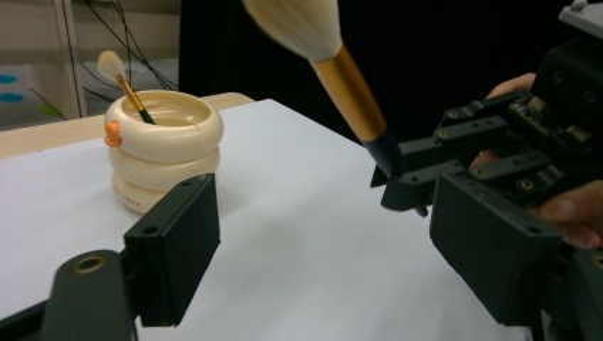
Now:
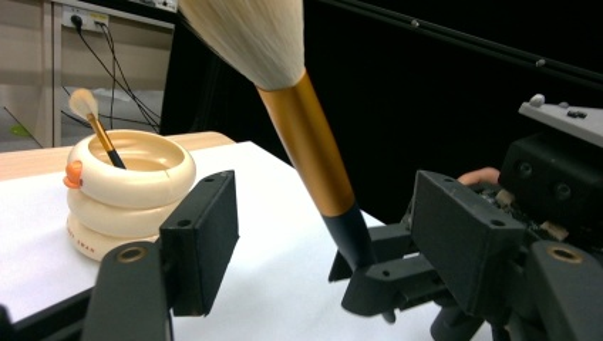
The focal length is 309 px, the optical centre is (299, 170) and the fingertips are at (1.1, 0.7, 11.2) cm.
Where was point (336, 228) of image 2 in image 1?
[374, 148]
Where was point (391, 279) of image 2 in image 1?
[419, 183]
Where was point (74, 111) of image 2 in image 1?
[103, 74]
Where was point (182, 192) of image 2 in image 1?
[212, 146]
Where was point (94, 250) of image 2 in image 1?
[139, 204]
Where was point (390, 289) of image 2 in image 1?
[418, 190]
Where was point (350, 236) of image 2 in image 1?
[385, 153]
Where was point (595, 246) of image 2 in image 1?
out of view
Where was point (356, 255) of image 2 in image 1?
[390, 166]
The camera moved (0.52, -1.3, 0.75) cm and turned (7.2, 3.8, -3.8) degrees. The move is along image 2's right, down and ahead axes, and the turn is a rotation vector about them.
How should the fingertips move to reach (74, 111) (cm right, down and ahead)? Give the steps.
Same point in image 1: (103, 74)
Lens distortion: small
Corrected for the turn = (103, 74) rotated by (-7.2, -3.8, 3.8) degrees = (86, 99)
Disparity in x = 86 − 74 = 12 px
Pixels from centre = 86 − 299 = -213 px
Depth = (focal length × move right − pixels from centre × move ahead) / disparity = (309 × 0.52 − (-213) × 0.75) / 12 = (160.68 − (-159.75)) / 12 = 320.43 / 12 = 26.7 cm
Right of the camera ≈ -19.7 cm
Down from the camera ≈ -5.1 cm
Offset = (right, down, depth) − fingertips = (-19.7, -5.1, 26.7) − (1.1, 0.7, 11.2) = (-20.8, -5.8, 15.5) cm
Between the fingers? no
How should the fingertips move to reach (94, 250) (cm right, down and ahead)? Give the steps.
Same point in image 1: (139, 204)
Lens distortion: small, but the point shifts too little to triangulate reliably
Estimated depth ≈ 25.9 cm
Right of the camera ≈ -17.4 cm
Down from the camera ≈ 6.9 cm
Offset = (right, down, depth) − fingertips = (-17.4, 6.9, 25.9) − (1.1, 0.7, 11.2) = (-18.5, 6.2, 14.7) cm
Between the fingers? no
